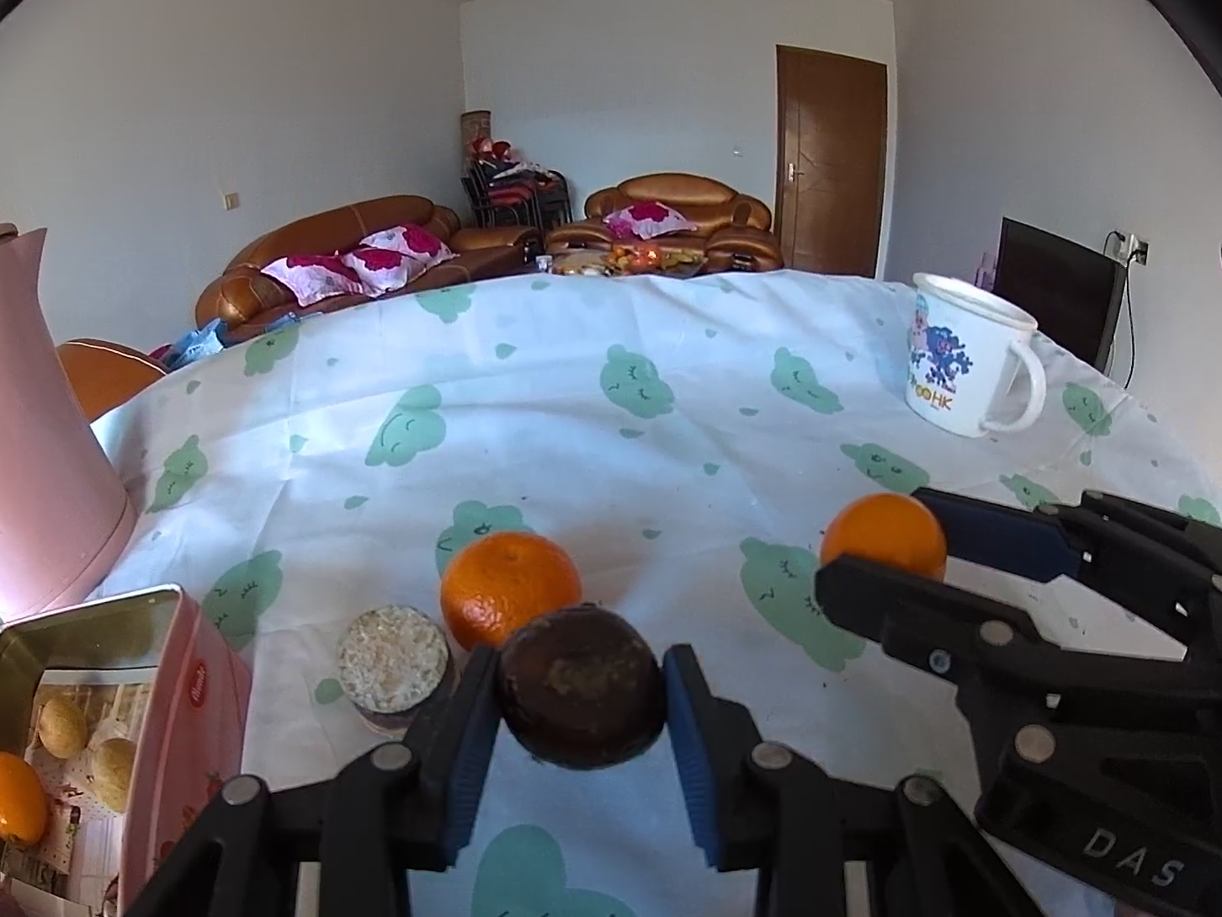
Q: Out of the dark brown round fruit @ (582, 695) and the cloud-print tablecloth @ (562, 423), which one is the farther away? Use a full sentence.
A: Between the dark brown round fruit @ (582, 695) and the cloud-print tablecloth @ (562, 423), the more distant from the lens is the cloud-print tablecloth.
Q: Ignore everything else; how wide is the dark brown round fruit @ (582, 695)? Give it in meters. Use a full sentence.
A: To fit around the dark brown round fruit @ (582, 695), the fingers should spread 0.035 m.
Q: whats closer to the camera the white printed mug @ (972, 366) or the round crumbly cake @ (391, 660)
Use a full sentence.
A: Between the white printed mug @ (972, 366) and the round crumbly cake @ (391, 660), the one that comes first in depth is the round crumbly cake.
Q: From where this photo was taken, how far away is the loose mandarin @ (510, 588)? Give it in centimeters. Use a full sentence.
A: From the viewpoint of this photo, the loose mandarin @ (510, 588) is 15.5 cm away.
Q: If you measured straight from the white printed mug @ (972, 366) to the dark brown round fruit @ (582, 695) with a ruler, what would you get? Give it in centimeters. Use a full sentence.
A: The segment joining the white printed mug @ (972, 366) and the dark brown round fruit @ (582, 695) has a length of 32.7 cm.
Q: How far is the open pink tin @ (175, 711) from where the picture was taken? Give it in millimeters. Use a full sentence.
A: Looking through the camera, the open pink tin @ (175, 711) is about 111 mm away.
